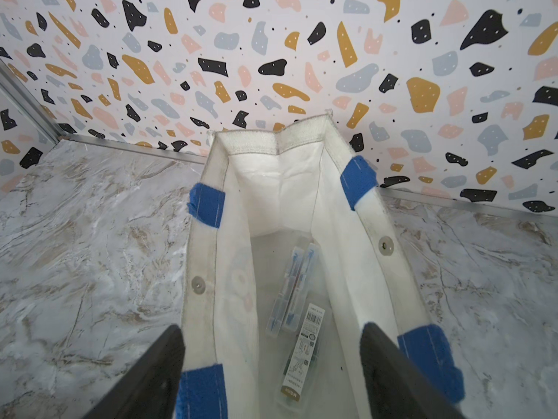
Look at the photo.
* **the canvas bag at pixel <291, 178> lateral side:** right
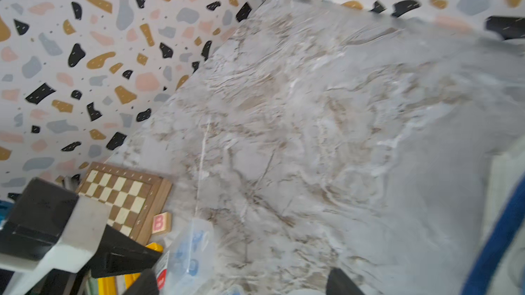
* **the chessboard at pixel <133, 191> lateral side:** left
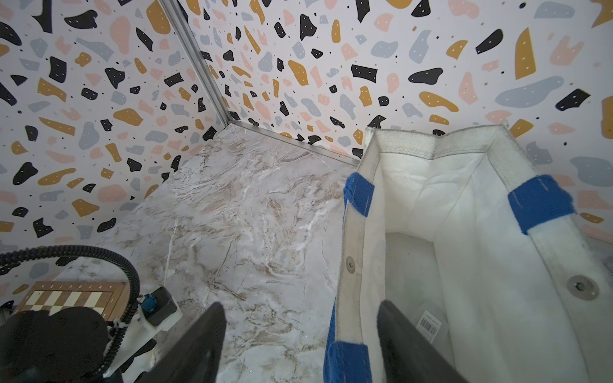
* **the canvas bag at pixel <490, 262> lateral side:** right
